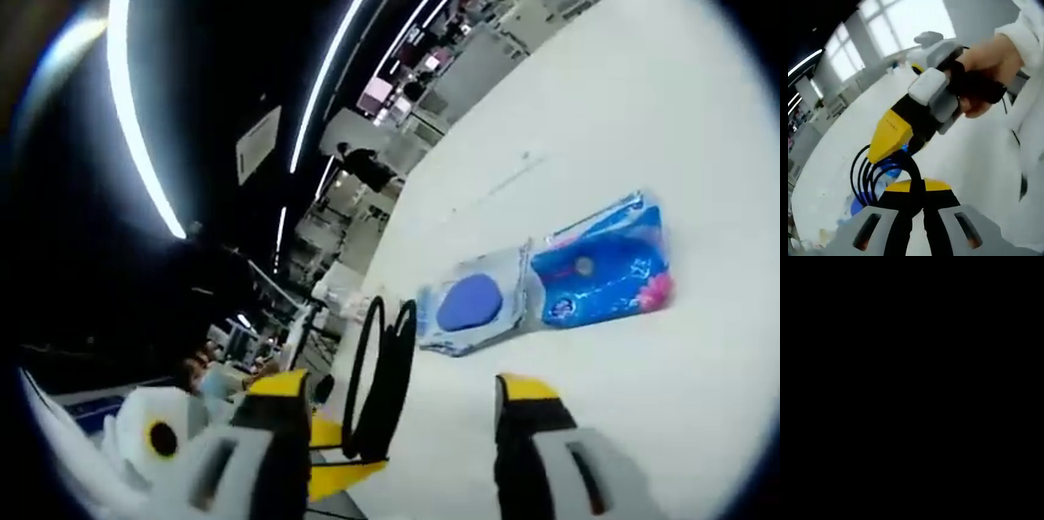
[request] How far does point column 875, row 124 lie from the point of view of this shot? Roughly is fine.
[reply] 50cm
[request] Of point column 954, row 159 and point column 843, row 95, which one is farther from the camera?
[reply] point column 843, row 95
[request] Where along the depth axis is point column 835, row 87, counting from the camera? Roughly is fine.
[reply] 355cm
[request] I need the actual distance from point column 944, row 160 to point column 876, row 71, not the on-screen one. Roughly is fine.
[reply] 287cm
[request] From this vantage point, how far off is point column 944, row 160? Roughly is fine.
[reply] 27cm
[request] Point column 876, row 71 is how far from the camera? Roughly is fine.
[reply] 247cm
[request] How far off is point column 830, row 80 from whoever took this picture? Roughly is fine.
[reply] 337cm
